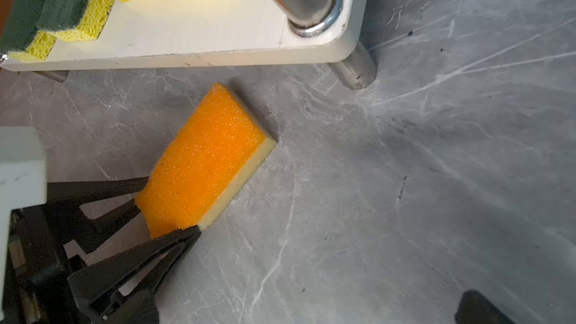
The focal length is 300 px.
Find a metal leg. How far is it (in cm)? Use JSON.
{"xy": [354, 71], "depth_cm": 18.0}
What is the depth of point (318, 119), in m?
0.209
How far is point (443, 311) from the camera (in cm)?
14.6
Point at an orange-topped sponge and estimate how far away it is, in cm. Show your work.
Pixel: (221, 145)
Endpoints: (150, 231), (248, 111)
Size in the image = sqrt((248 - 150)^2 + (231 - 111)^2) = 155 px
Actual size: about 11.7 cm
Distance = focal length * actual size / size in the image = 300 * 11.7 / 155 = 22.6 cm
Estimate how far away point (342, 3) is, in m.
0.140
